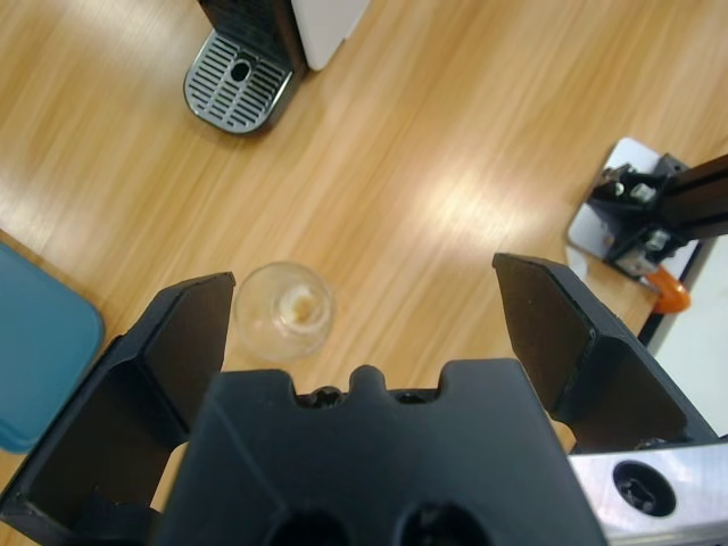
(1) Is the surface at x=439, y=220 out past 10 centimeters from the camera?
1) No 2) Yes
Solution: 2)
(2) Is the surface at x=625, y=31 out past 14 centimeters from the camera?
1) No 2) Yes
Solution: 2)
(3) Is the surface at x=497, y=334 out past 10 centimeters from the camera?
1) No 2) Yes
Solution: 2)
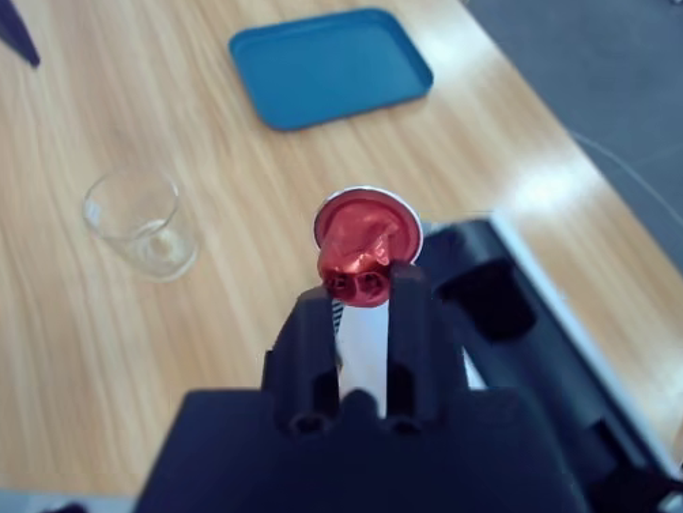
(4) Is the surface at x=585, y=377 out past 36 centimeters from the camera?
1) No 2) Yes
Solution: 1)
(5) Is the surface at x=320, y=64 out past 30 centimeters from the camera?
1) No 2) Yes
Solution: 2)
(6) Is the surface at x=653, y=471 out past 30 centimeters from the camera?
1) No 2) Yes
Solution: 1)
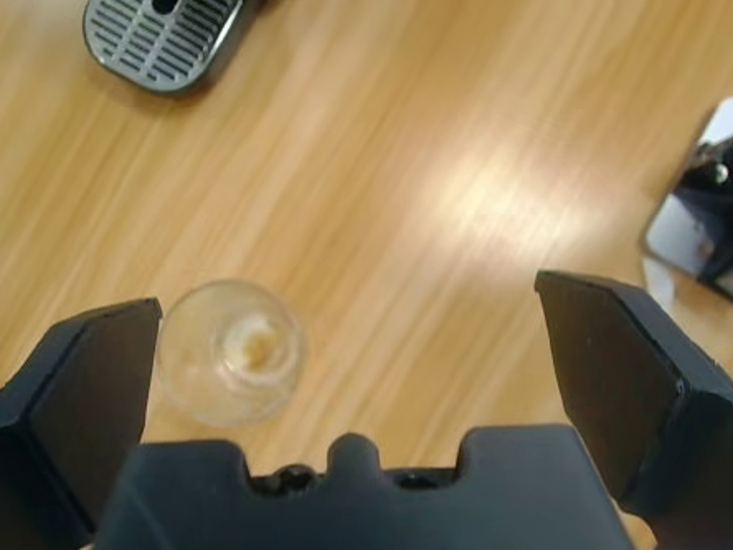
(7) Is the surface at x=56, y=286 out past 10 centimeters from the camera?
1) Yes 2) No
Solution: 1)
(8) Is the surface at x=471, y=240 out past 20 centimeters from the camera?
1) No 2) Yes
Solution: 2)
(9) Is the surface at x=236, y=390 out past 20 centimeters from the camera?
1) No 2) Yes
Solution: 2)
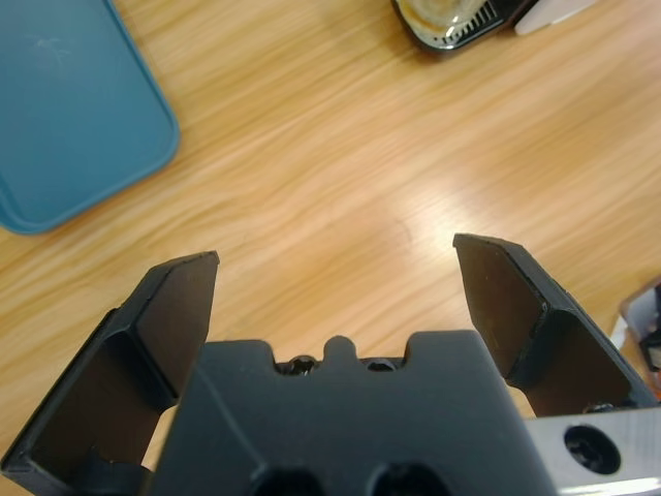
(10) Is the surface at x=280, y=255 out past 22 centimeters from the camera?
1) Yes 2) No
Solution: 1)
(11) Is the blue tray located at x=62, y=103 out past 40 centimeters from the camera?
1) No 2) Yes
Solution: 1)
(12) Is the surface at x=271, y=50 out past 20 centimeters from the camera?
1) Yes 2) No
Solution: 1)
